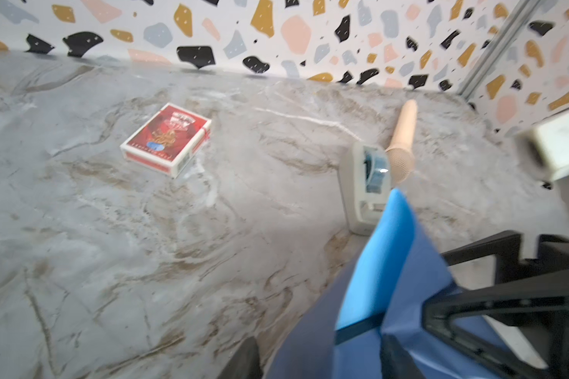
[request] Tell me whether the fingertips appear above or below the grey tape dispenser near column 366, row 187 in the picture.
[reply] Below.
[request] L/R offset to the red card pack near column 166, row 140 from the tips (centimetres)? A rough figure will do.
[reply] 18 centimetres left.
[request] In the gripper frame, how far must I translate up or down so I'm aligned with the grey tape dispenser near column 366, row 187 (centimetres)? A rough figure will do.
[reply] 4 centimetres down.
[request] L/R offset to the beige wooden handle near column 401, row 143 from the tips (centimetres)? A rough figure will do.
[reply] 12 centimetres right.
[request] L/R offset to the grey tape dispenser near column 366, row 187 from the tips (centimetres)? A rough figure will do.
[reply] 6 centimetres right.
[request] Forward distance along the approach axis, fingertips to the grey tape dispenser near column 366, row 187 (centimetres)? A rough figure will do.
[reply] Approx. 24 centimetres.
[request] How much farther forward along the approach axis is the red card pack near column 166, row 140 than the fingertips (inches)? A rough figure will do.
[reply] Approx. 10 inches.
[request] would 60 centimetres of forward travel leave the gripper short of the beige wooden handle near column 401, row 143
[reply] No.
